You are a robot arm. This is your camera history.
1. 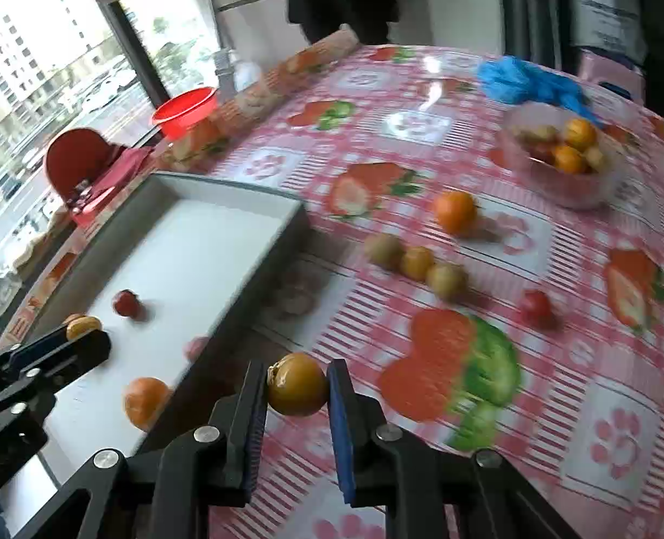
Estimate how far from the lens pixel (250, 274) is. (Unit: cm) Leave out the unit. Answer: 21.2
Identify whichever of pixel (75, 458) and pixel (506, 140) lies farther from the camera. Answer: pixel (506, 140)
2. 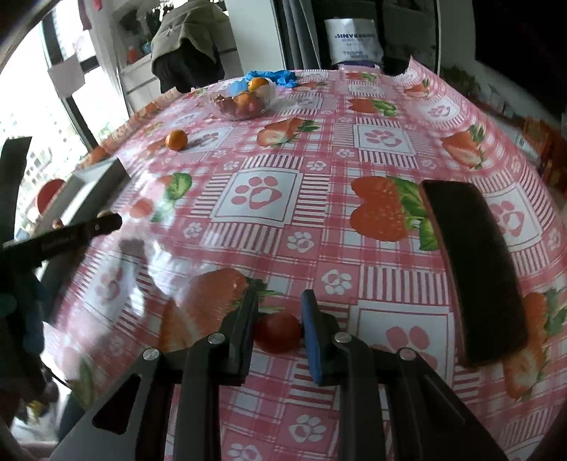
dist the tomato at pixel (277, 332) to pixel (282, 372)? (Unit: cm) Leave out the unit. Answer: 2.9
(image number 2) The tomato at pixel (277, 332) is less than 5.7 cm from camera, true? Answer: no
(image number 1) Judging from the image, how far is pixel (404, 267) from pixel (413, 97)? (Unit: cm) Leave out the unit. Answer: 28.4
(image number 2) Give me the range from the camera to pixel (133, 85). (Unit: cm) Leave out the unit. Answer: 113.4
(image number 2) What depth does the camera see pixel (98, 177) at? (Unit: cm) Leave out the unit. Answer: 31.4
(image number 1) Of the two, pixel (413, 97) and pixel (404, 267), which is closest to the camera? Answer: pixel (404, 267)
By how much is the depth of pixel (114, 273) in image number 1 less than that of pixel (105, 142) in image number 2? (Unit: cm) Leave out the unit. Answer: 10.4
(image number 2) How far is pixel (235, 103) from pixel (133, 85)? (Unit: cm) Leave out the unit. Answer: 179.0
